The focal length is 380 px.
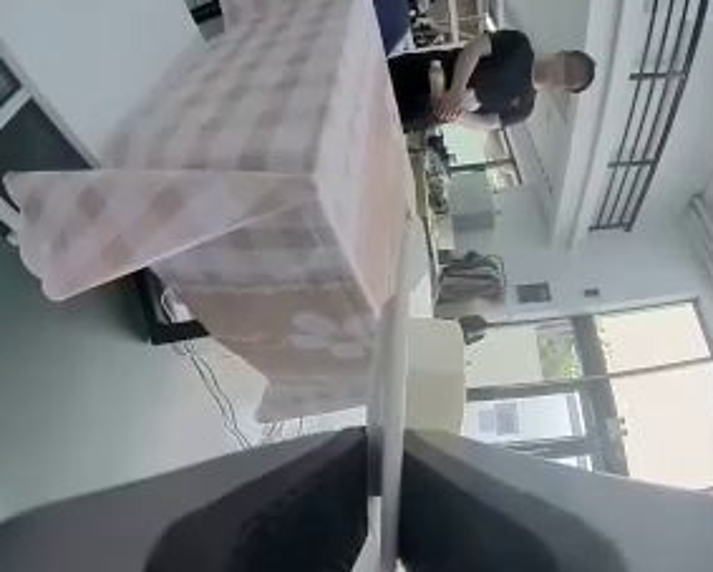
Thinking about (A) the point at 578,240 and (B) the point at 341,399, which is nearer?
(B) the point at 341,399

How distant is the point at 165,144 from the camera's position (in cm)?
38.4

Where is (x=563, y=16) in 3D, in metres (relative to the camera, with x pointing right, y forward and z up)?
(2.030, 2.912, 2.648)

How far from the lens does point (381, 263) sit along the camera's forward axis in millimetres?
571

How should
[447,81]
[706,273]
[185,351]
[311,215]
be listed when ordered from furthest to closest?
[706,273] → [447,81] → [185,351] → [311,215]

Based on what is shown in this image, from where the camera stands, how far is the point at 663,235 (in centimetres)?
453.9

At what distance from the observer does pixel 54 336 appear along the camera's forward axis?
2.355 feet

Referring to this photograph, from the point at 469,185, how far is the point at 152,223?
576.8cm

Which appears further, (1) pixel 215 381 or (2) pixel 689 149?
(2) pixel 689 149

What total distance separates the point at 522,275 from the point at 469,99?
392.5 centimetres

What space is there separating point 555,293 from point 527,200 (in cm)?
152.4

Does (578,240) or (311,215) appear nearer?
(311,215)

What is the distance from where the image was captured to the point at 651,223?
466.4cm

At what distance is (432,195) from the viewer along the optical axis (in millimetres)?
2418

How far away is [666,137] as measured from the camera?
11.309 feet

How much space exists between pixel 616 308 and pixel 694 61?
10.466 feet

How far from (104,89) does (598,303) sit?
5449 millimetres

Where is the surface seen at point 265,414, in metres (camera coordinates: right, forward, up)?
(-0.227, 0.932, -0.322)

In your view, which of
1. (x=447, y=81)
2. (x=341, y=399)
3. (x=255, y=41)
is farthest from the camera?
(x=447, y=81)

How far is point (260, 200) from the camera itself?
1.040ft

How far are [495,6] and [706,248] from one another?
4391mm

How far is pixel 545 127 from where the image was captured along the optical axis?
450.2 cm

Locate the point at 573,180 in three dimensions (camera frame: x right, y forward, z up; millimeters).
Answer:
(2558, 3983, 1223)
